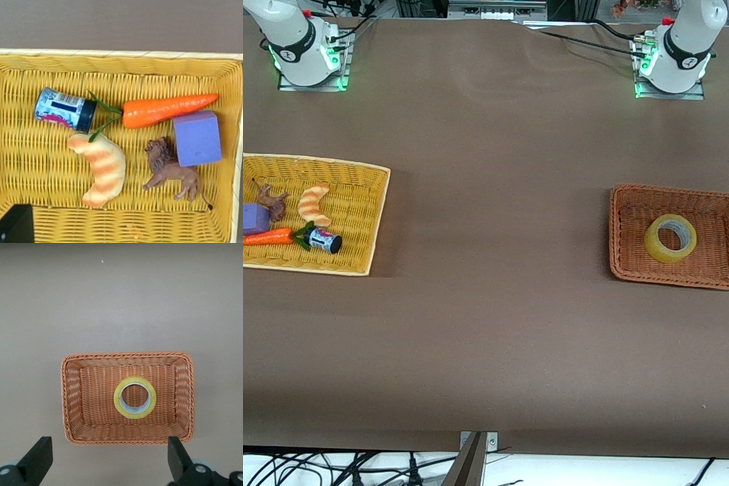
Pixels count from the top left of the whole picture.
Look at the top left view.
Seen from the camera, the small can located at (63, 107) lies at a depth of 51.0 centimetres.
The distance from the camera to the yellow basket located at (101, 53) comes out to 47.7 centimetres.
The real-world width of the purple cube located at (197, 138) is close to 6.2 centimetres.
